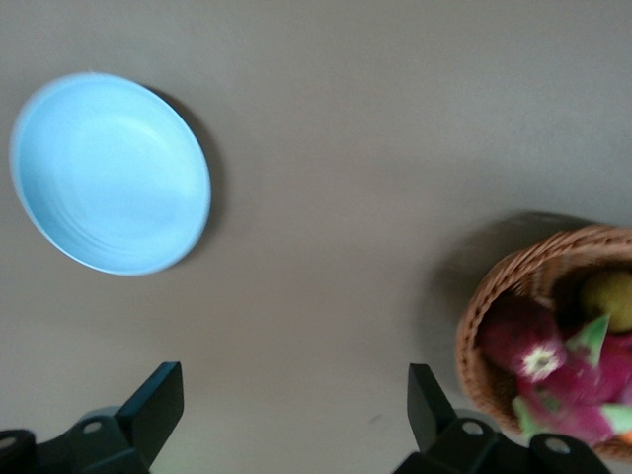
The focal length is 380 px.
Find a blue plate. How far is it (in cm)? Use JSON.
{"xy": [111, 177], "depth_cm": 39.9}
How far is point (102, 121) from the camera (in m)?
0.381
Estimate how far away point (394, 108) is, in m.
0.374
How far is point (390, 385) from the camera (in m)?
0.471
